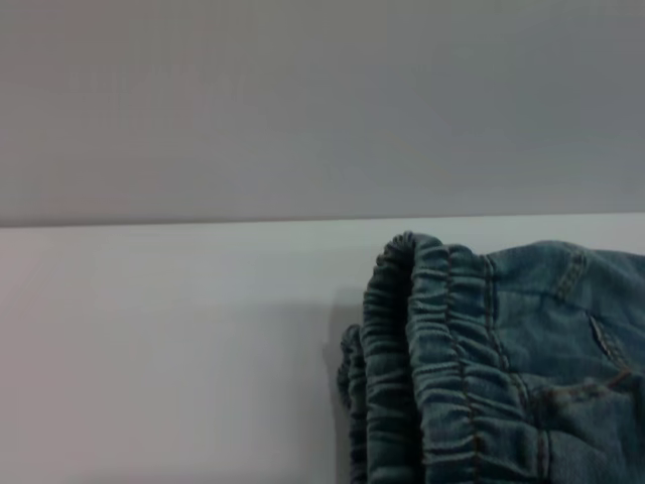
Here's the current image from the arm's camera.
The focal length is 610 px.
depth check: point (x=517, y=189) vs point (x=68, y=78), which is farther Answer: Point (x=517, y=189), by depth.
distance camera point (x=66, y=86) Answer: 12.4in or so.
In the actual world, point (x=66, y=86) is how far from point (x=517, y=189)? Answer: Just about 11.2in.
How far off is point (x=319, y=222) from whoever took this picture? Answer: Roughly 15.8in from the viewpoint.
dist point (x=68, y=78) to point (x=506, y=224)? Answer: 11.1in
